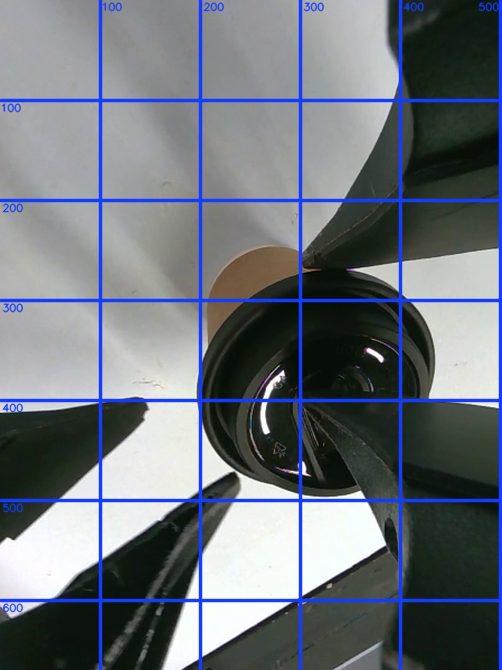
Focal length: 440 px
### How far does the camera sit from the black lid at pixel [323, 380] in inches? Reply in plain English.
Estimated at 5.7 inches.

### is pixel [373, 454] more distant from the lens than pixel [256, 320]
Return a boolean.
False

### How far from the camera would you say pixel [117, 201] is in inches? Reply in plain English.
8.1 inches.

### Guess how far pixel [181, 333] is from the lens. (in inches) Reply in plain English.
The depth is 9.6 inches.

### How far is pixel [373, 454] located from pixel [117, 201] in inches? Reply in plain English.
That's roughly 6.7 inches.

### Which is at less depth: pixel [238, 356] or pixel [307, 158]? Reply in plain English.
That would be pixel [238, 356].

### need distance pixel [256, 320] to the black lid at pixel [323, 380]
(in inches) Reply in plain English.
Approximately 1.2 inches.

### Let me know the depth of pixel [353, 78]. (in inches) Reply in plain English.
Around 7.9 inches.

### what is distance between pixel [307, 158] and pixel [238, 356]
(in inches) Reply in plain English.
Roughly 4.7 inches.

